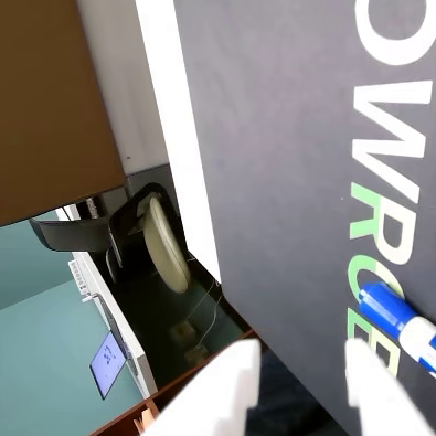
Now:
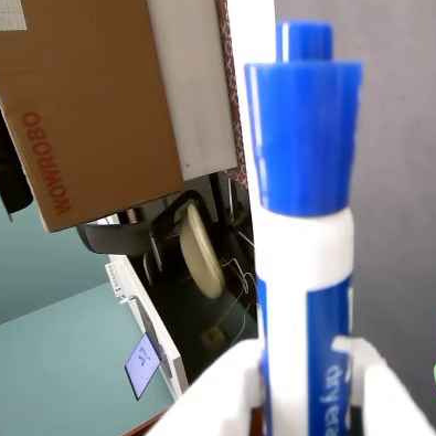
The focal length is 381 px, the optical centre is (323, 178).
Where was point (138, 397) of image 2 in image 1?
[104, 397]
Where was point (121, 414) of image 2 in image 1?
[86, 414]
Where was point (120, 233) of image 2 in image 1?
[78, 230]
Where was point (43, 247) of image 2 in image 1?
[0, 246]
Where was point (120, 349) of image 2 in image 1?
[84, 348]
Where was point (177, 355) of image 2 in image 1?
[141, 353]
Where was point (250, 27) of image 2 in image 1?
[152, 5]
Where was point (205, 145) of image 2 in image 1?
[147, 136]
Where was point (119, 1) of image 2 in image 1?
out of view
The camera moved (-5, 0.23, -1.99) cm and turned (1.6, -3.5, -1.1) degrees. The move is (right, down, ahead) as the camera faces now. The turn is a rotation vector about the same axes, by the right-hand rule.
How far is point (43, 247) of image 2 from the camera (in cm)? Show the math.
Same point in image 1: (0, 246)
Lens distortion: small
With the camera's turn undone = (0, 246) rotated by (-1.6, 3.5, 1.1) degrees = (35, 248)
Parallax in x = 35 - 43 = -8 px, too small to triangulate
Depth ≈ 266.8 cm
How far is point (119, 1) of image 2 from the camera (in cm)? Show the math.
Same point in image 1: out of view, so can't triangulate
Depth ≈ 59.6 cm
